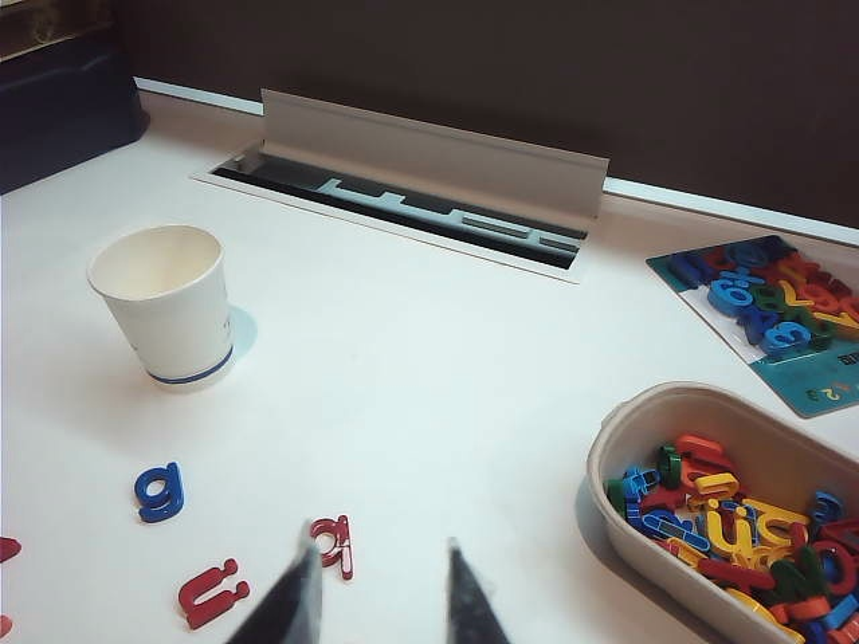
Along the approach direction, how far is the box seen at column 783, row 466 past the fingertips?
about 16.8 cm
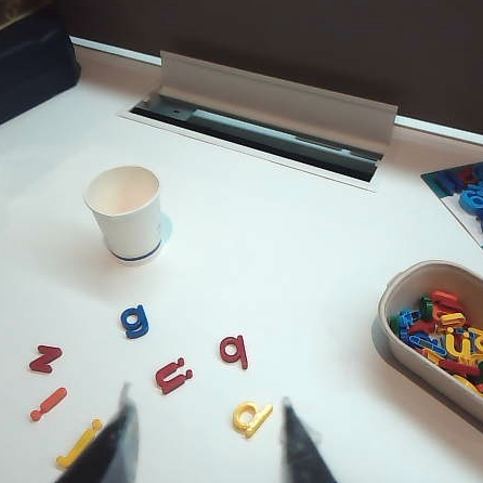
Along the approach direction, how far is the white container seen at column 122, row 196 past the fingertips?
about 39.2 cm
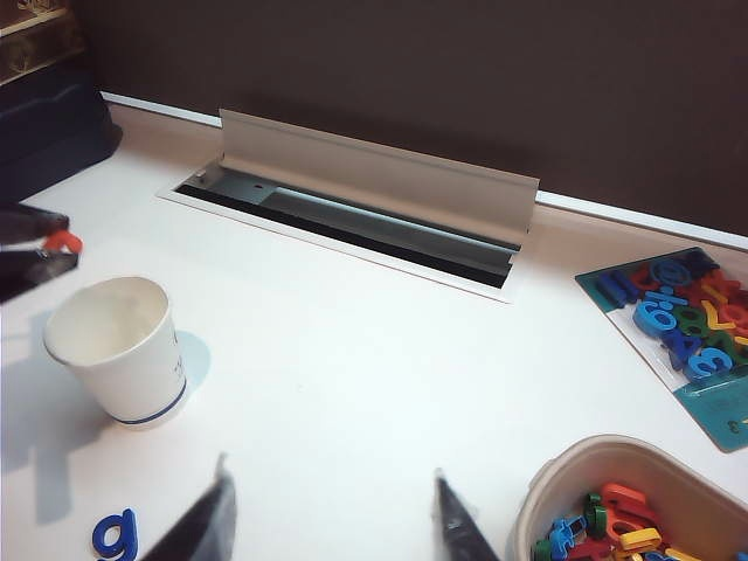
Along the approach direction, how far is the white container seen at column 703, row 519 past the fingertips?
about 11.4 cm
